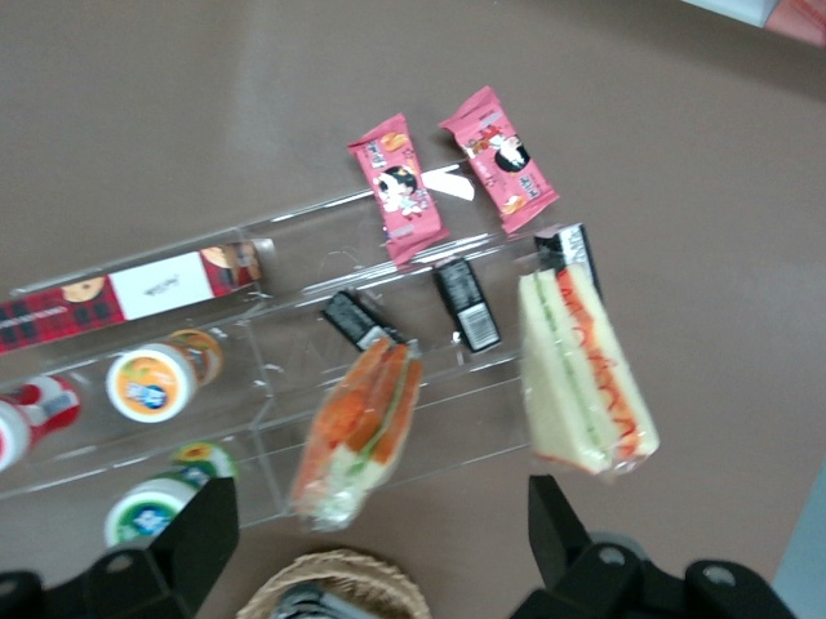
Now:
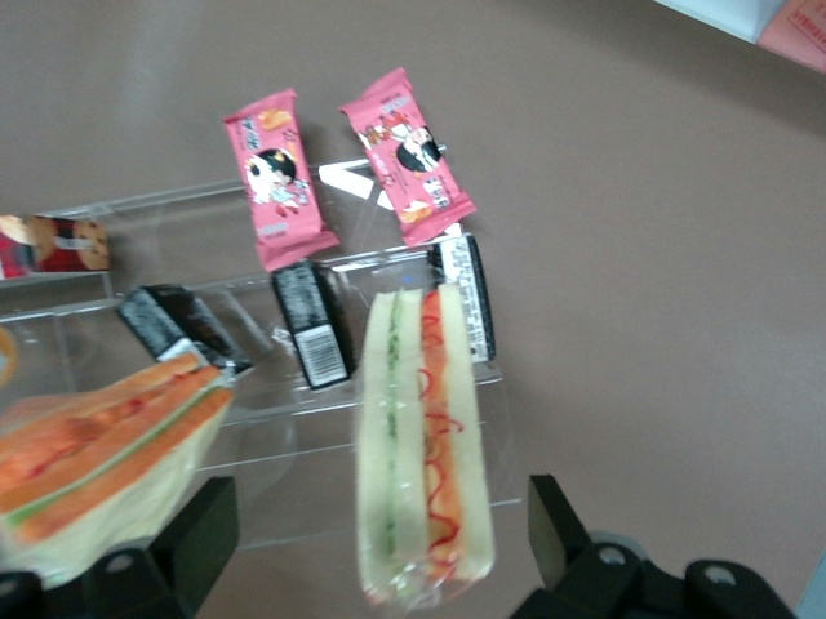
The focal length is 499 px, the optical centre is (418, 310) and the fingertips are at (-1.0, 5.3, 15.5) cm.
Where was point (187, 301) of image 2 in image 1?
[359, 297]
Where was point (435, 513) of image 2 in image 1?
[616, 418]
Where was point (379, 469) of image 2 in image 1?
[569, 396]
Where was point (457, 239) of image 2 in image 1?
[571, 228]
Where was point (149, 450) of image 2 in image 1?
[401, 406]
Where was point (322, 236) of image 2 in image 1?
[440, 232]
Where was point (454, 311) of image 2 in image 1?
[585, 283]
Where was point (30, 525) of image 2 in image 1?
[377, 455]
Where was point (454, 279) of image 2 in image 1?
[571, 258]
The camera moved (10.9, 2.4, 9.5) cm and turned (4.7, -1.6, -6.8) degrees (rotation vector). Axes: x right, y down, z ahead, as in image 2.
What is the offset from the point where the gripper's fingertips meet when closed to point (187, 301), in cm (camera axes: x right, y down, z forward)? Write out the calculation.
Same point in image 1: (359, 297)
Lens distortion: small
With the camera's turn undone = (359, 297) rotated by (-4.7, 1.6, 6.8) degrees = (373, 332)
Disparity in x = 373 - 187 = 186 px
Pixels from centre = 373 - 418 = -45 px
Depth = (focal length * move right - pixels from centre * move ahead) / disparity = (499 * 10.9 - (-45) * 9.5) / 186 = (5439.1 - (-427.5)) / 186 = 5866.6 / 186 = 31.5 cm
Right of the camera = (x - centre x) * depth / focal length = (187 - 418) * 31.5 / 499 = -14.6 cm
Down from the camera = (y - centre y) * depth / focal length = (301 - 310) * 31.5 / 499 = -0.6 cm
Offset = (right, down, depth) - fingertips = (-14.6, -0.6, 31.5) - (-1.0, 5.3, 15.5) = (-13.6, -5.9, 16.0) cm
Between the fingers? no
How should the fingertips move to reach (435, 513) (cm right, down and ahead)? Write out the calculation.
Same point in image 1: (616, 418)
Lens distortion: small
With the camera's turn undone = (616, 418) rotated by (-4.7, 1.6, 6.8) degrees = (620, 488)
Disparity in x = 620 - 435 = 185 px
Pixels from centre = 620 - 418 = 202 px
Depth = (focal length * move right - pixels from centre * move ahead) / disparity = (499 * 10.9 - 202 * 9.5) / 185 = (5439.1 - 1919) / 185 = 3520.1 / 185 = 19.0 cm
Right of the camera = (x - centre x) * depth / focal length = (435 - 418) * 19.0 / 499 = 0.6 cm
Down from the camera = (y - centre y) * depth / focal length = (513 - 310) * 19.0 / 499 = 7.7 cm
Offset = (right, down, depth) - fingertips = (0.6, 7.7, 19.0) - (-1.0, 5.3, 15.5) = (1.6, 2.4, 3.5) cm
Between the fingers? no
